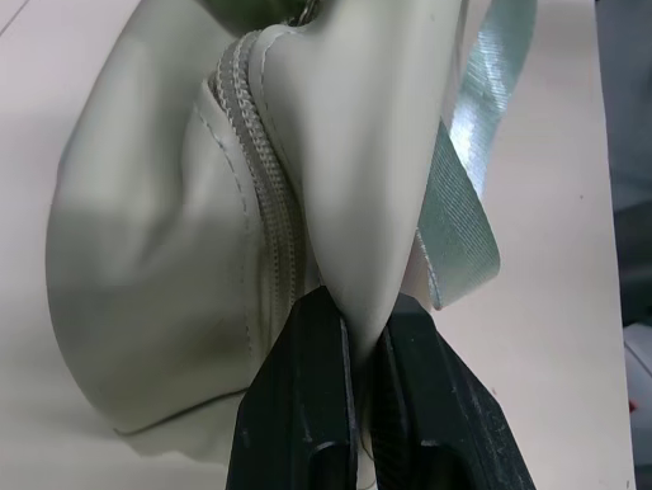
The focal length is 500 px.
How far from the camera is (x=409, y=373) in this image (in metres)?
0.066

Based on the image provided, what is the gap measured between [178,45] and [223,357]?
0.071m

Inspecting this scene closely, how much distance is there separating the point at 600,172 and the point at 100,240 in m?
0.263

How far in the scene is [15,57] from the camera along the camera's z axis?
309mm

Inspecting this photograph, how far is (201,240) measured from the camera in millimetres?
94

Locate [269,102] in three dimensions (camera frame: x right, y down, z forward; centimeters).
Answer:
(-1.0, -2.5, 8.8)

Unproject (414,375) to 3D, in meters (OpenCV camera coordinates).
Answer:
(0.012, 0.017, 0.066)

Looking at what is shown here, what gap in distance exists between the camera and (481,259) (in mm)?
108

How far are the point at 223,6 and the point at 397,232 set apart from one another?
3.31 inches

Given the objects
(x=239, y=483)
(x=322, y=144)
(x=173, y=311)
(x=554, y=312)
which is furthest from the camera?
(x=554, y=312)

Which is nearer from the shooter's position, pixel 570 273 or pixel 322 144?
pixel 322 144

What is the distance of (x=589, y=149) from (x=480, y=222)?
214 millimetres

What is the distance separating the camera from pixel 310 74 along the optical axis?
0.278 feet

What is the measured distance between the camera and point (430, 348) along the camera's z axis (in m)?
0.070

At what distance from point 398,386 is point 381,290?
1.4 cm

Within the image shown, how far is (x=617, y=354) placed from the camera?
21.8 cm

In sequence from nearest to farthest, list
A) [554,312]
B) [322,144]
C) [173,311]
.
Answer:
[322,144] < [173,311] < [554,312]

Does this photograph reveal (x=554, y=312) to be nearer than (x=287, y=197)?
No

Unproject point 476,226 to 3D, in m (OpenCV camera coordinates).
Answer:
(0.031, -0.004, 0.105)

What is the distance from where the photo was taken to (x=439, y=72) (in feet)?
0.290

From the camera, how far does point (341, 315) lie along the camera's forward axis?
2.95 inches

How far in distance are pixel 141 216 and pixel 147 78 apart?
31 mm

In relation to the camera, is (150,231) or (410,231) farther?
(150,231)
